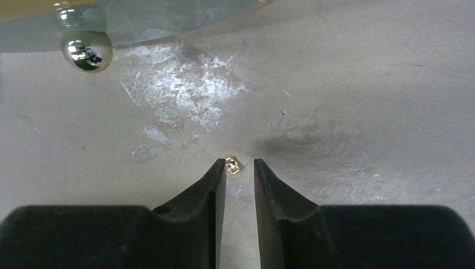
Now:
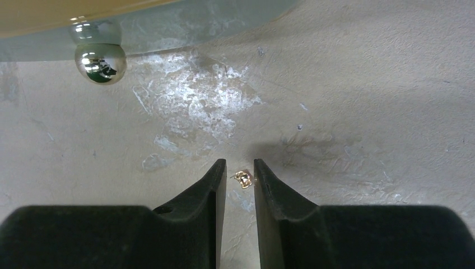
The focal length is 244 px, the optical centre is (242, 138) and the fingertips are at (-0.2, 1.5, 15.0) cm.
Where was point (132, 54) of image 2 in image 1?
[119, 45]
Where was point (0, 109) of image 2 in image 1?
out of view
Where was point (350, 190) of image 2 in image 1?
[333, 172]
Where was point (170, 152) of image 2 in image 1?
[159, 142]
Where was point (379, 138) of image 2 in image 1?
[358, 120]
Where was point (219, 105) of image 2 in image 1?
[206, 93]
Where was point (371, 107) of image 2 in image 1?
[350, 91]
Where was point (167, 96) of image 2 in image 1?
[155, 87]
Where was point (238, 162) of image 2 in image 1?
[225, 150]
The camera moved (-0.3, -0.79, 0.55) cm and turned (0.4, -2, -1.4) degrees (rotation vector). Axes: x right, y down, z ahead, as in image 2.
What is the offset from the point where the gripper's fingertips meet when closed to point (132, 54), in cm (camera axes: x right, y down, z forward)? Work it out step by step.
Match in image 1: (119, 45)
Lens distortion: small
Without the rotation = (119, 45) rotated by (-0.4, 2, 1.4) degrees = (132, 46)
Disparity in y = 46 − 54 = -8 px, too small to triangulate
Depth by eye ≈ 18.0 cm
Right of the camera = (x − centre x) × depth ÷ focal length = (132 − 242) × 18.0 ÷ 244 = -8.1 cm
Down from the camera = (y − centre y) × depth ÷ focal length = (54 − 138) × 18.0 ÷ 244 = -6.2 cm
From the fingertips = (right, down, depth) − fingertips = (-8.1, -6.2, 18.0) − (-0.2, 1.5, 15.0) = (-7.9, -7.7, 3.0) cm
Would the fingertips close on that exact spot? no
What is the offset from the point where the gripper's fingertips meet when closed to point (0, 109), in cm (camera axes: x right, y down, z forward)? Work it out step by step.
Match in image 1: out of view, so can't triangulate
Depth by eye ≈ 24.0 cm
Right of the camera ≈ -24.0 cm
Down from the camera ≈ -2.9 cm
From the fingertips = (right, down, depth) − fingertips = (-24.0, -2.9, 24.0) − (-0.2, 1.5, 15.0) = (-23.8, -4.4, 9.0) cm
Would the fingertips close on that exact spot? no
